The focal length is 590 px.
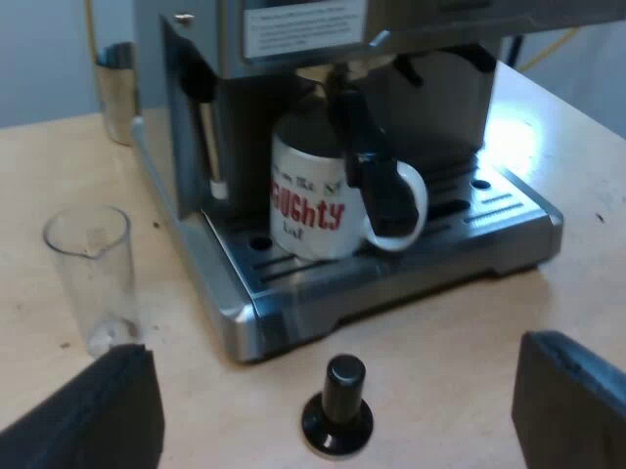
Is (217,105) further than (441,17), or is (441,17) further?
(217,105)

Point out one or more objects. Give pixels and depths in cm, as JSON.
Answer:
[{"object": "machine", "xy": [293, 34], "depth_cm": 31.2}, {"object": "drip tray", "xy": [494, 210], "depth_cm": 52.4}, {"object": "white mug", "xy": [311, 210], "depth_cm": 42.4}]

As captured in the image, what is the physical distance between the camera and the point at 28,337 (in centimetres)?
45.1

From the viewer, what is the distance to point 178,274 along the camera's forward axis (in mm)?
513

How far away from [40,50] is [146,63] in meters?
0.598

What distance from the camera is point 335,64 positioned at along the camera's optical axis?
0.366 m

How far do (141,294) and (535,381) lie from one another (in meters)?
0.427

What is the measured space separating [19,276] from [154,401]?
43.9 cm

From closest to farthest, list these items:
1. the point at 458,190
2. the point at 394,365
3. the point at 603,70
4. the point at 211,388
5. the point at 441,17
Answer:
the point at 441,17, the point at 211,388, the point at 394,365, the point at 458,190, the point at 603,70

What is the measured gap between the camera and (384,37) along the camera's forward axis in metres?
0.338

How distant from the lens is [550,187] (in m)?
0.661

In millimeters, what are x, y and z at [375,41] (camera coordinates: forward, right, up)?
(337, 31, 118)

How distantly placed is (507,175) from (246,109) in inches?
10.55

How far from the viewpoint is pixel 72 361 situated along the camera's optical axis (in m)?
0.438

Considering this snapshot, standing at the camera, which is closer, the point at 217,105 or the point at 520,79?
the point at 217,105

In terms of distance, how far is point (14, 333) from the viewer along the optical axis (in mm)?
453

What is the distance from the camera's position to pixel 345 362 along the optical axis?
1.216ft

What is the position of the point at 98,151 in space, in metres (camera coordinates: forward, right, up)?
(0.645, -0.240, 0.106)
